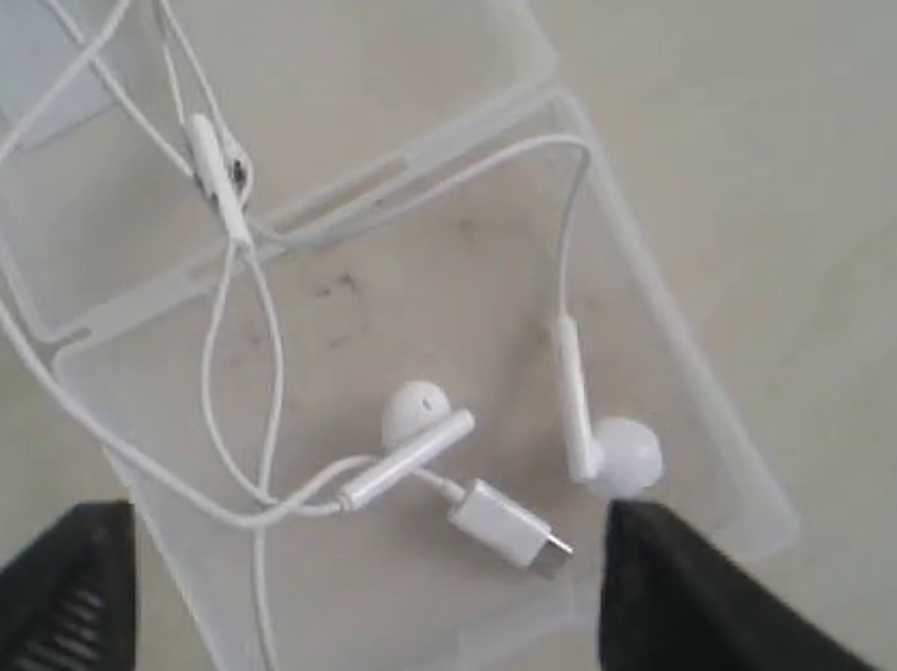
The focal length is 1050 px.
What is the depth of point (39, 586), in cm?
9.5
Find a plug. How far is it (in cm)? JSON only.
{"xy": [509, 528], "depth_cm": 21.0}
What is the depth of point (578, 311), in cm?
20.9
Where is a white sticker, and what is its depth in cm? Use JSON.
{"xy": [28, 41], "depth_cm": 21.2}
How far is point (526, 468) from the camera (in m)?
0.213
